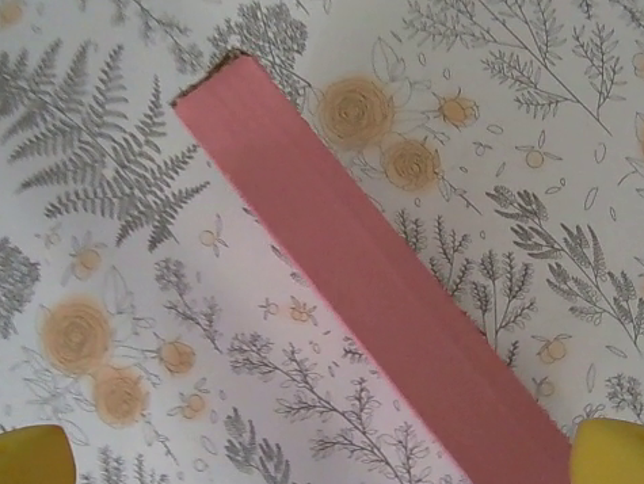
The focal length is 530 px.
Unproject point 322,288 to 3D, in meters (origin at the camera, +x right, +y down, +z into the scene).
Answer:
(0.000, 0.013, 0.153)

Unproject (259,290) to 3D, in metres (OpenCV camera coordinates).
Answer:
(-0.033, 0.026, 0.282)

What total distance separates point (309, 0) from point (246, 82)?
0.165 meters

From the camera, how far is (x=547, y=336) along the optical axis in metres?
0.270

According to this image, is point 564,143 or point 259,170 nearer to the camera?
point 259,170

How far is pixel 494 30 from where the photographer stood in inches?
11.33

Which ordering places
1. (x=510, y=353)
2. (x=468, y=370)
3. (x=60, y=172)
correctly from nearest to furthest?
(x=468, y=370) < (x=510, y=353) < (x=60, y=172)

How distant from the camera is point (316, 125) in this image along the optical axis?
0.289 m

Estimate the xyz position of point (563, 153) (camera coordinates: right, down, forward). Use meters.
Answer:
(0.127, -0.046, 0.279)

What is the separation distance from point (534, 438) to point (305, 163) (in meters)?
0.102

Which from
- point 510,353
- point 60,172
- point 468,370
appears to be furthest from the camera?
point 60,172

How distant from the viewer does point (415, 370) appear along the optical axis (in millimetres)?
151

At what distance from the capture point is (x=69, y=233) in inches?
11.48

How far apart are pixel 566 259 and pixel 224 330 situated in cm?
18.2

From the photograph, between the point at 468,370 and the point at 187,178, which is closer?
the point at 468,370

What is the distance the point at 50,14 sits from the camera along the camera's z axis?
30.6cm

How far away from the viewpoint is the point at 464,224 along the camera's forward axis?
278 millimetres

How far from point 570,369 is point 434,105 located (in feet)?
0.505

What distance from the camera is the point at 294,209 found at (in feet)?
0.506

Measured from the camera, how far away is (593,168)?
10.91 inches

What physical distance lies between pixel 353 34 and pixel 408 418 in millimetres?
208

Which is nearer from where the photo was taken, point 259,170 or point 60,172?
point 259,170

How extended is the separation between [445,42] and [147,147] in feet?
0.570
